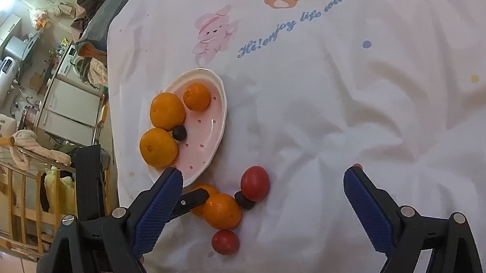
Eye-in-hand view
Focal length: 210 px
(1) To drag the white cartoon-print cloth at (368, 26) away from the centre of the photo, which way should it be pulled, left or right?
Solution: right
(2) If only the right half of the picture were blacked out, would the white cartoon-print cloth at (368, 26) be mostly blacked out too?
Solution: yes
